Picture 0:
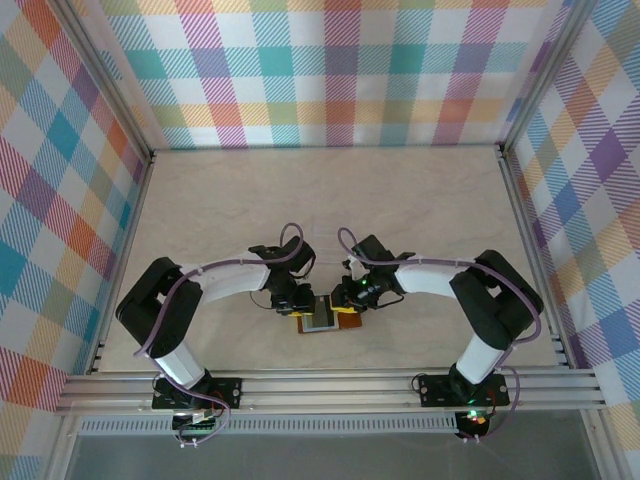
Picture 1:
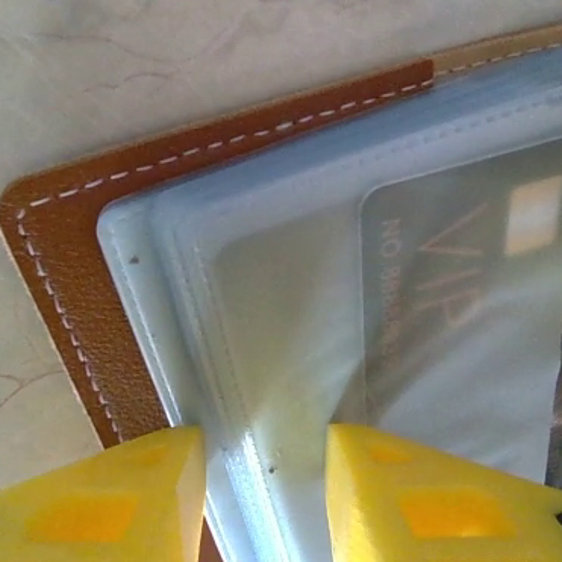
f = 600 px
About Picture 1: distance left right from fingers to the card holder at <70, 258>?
1.0 in to the left
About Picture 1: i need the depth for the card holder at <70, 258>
3.0 in
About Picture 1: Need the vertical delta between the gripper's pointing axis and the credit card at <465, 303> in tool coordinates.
1.0 in up
